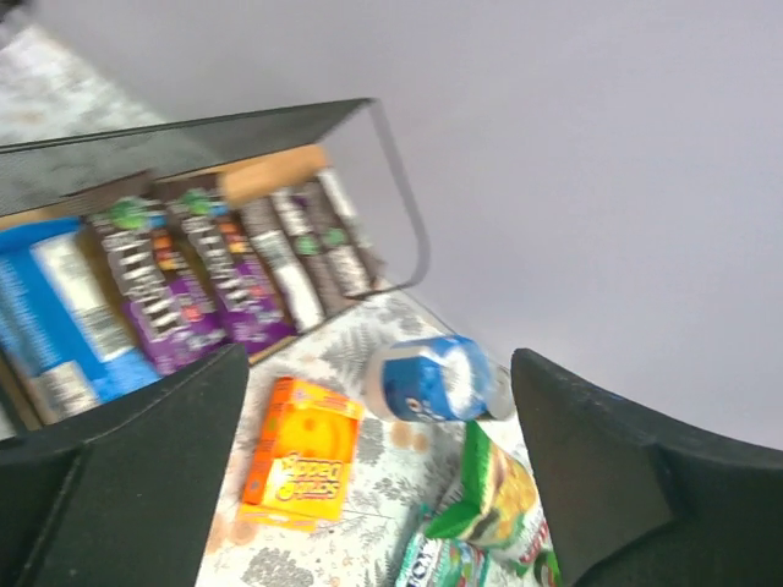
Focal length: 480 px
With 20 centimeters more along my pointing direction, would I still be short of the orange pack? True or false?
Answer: false
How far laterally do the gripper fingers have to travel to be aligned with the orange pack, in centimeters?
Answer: left by 8.7 centimeters
